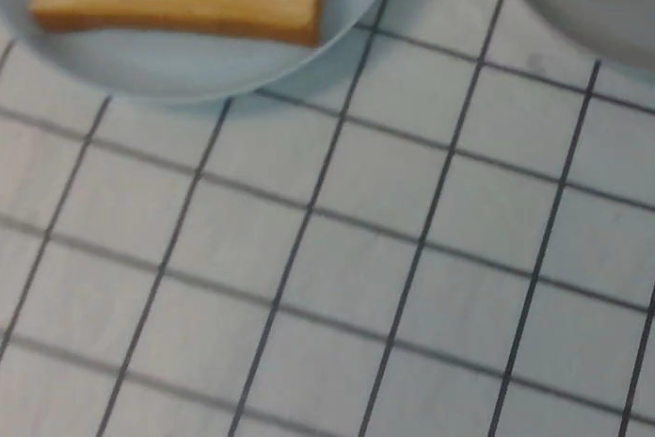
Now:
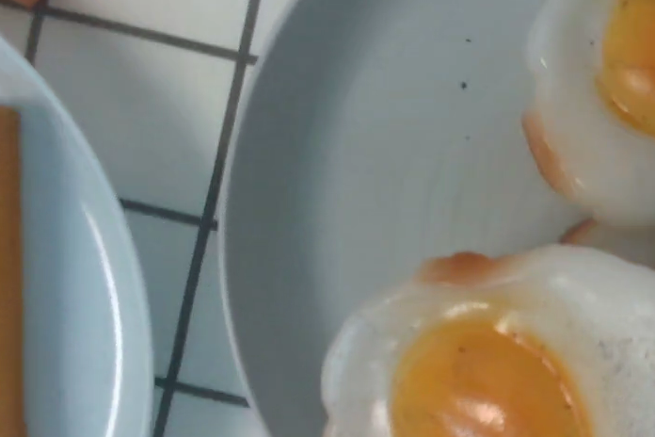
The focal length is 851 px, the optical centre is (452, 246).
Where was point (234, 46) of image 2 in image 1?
out of view
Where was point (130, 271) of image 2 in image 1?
out of view
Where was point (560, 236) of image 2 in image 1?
out of view
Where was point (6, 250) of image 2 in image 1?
out of view
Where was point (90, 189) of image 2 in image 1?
out of view
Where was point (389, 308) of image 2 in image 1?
out of view
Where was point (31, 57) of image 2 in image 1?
out of view
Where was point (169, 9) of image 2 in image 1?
out of view
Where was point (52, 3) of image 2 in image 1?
out of view
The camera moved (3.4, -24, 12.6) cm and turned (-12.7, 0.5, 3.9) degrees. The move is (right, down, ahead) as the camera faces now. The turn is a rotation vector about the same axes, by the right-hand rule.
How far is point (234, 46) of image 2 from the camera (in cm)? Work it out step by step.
Same point in image 1: out of view, so can't triangulate
Depth ~ 20.6 cm
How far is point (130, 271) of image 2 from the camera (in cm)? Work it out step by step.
Same point in image 1: out of view, so can't triangulate
Depth ~ 19.0 cm
